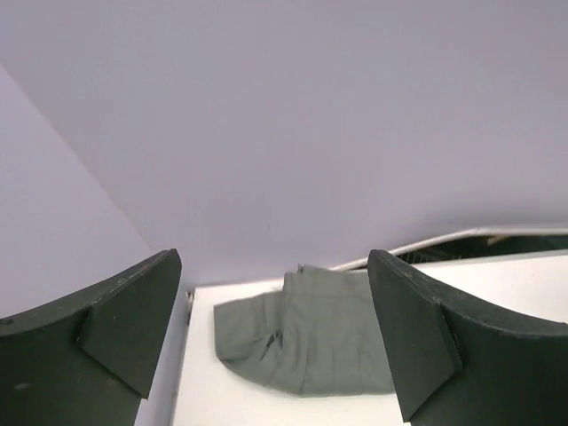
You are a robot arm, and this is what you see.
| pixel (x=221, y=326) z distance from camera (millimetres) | 672 |
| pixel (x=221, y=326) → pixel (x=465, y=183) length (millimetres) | 522 |
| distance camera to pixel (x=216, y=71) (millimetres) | 432 |
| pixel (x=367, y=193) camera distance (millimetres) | 609 |
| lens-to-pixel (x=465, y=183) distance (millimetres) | 609 |
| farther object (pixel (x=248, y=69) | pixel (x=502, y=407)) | pixel (x=248, y=69) |
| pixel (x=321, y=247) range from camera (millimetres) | 713 |
